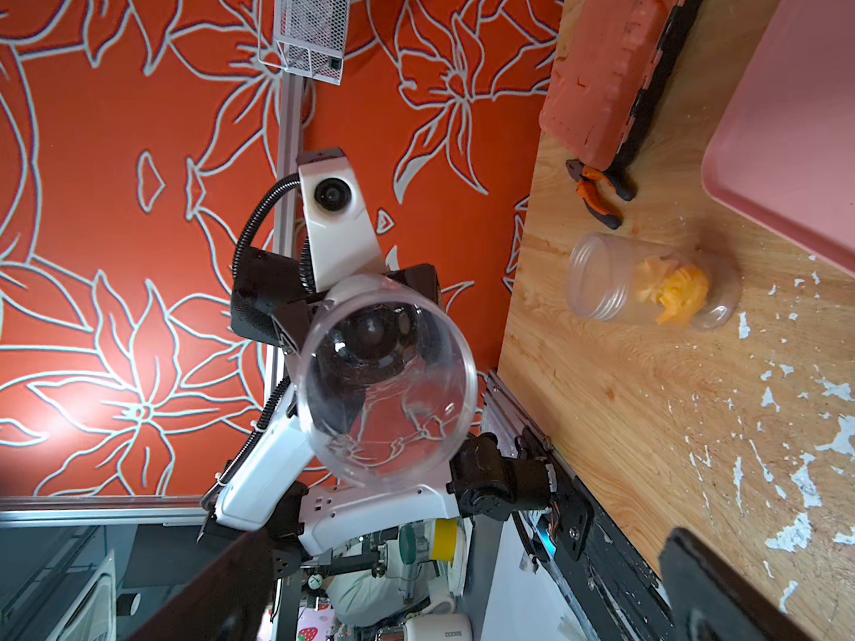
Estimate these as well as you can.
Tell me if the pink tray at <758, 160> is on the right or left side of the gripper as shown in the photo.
Right
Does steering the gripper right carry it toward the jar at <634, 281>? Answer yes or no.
Yes
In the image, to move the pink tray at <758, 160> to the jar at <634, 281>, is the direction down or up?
Down
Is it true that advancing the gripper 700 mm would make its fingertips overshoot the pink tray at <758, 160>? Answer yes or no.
Yes
